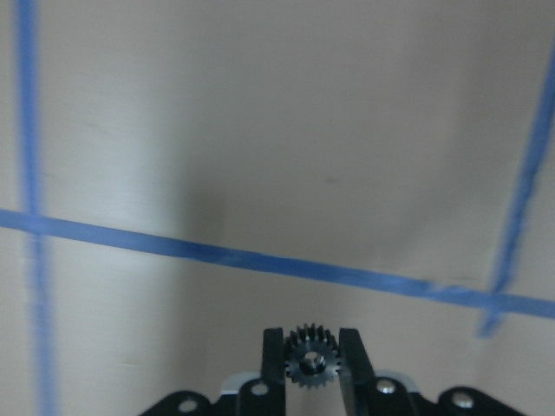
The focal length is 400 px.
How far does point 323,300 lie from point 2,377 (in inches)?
9.36

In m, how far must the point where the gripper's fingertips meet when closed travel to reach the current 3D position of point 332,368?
0.013

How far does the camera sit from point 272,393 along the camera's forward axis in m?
0.111

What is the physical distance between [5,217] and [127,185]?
0.083 metres

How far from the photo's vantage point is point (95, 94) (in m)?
0.221

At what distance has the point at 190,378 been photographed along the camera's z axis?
0.270 m

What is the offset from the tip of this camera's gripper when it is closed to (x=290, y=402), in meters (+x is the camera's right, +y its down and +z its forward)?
(-0.005, 0.074, 0.111)

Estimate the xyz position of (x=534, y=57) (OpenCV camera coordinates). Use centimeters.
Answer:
(12.6, -7.5, 19.8)

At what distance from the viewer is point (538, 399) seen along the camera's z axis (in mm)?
255

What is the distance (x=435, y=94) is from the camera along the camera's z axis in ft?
0.680

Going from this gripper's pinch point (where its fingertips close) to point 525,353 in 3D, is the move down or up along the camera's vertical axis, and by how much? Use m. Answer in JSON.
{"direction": "down", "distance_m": 0.031}

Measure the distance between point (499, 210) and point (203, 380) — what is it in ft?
0.700

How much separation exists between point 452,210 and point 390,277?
5.2 centimetres

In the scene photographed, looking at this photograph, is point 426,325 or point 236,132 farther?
point 426,325

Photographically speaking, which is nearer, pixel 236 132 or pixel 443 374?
pixel 236 132

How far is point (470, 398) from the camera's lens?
10.4cm

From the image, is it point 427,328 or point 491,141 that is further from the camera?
point 427,328

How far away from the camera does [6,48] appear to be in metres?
0.217

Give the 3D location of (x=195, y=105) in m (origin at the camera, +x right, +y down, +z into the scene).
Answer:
(-0.047, -0.056, 0.218)

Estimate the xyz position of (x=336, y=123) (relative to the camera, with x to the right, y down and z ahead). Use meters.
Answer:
(0.029, -0.045, 0.215)

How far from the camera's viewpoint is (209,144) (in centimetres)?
22.4

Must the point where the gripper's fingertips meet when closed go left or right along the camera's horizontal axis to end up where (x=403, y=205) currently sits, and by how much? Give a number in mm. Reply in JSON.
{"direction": "right", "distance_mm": 57}

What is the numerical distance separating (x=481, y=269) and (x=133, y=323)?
0.715ft

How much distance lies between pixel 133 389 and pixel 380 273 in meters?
0.187

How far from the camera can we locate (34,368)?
279 mm
